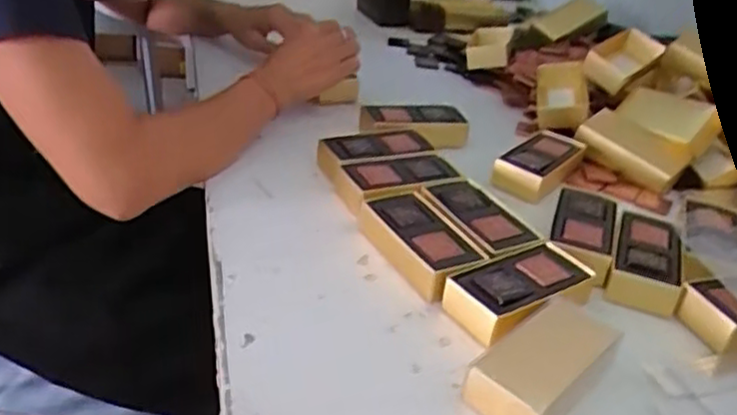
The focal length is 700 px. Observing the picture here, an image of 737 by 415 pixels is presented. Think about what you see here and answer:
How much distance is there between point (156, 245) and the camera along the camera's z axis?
2.611ft

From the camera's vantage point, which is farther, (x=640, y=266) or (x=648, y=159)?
(x=648, y=159)

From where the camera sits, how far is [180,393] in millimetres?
786

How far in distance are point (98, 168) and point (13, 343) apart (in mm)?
246

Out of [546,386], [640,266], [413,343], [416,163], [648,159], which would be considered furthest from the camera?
[648,159]

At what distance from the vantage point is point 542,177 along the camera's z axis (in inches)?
28.07

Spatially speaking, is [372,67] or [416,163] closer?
[416,163]

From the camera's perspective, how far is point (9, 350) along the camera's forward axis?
2.400ft

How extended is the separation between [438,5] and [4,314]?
0.80 metres

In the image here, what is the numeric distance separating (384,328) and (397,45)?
0.65m

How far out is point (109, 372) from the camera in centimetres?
76.5

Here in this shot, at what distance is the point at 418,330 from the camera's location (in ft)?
1.74

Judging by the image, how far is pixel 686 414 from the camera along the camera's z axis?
481 millimetres

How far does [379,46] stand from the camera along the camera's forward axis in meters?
1.07

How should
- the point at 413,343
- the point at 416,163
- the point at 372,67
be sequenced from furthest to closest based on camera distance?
the point at 372,67 > the point at 416,163 > the point at 413,343

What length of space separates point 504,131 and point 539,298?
40.7 centimetres

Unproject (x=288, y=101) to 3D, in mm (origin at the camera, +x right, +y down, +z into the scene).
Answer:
(-88, -117, 770)

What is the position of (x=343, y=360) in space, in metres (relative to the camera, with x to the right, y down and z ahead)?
(-0.018, 0.106, 0.486)

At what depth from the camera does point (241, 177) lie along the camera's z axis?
0.69 m

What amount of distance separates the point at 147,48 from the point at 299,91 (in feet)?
5.42

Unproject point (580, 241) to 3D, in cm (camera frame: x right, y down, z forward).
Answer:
(18.1, 2.9, 59.8)

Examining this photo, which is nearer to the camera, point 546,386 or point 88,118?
point 546,386

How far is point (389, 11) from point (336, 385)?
2.772 ft
